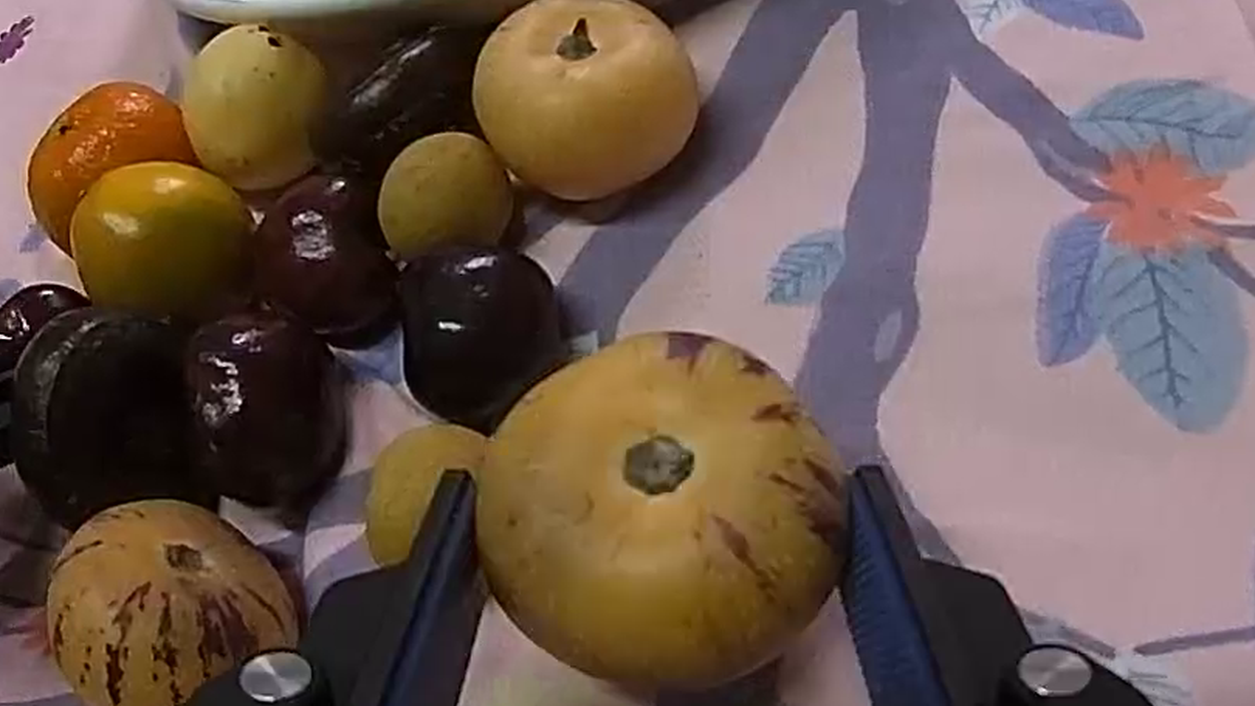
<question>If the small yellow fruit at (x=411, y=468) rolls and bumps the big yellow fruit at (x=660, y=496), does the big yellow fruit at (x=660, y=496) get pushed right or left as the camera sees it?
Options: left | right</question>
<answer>right</answer>
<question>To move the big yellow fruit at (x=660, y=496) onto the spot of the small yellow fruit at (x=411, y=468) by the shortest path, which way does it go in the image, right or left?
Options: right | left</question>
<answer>left</answer>
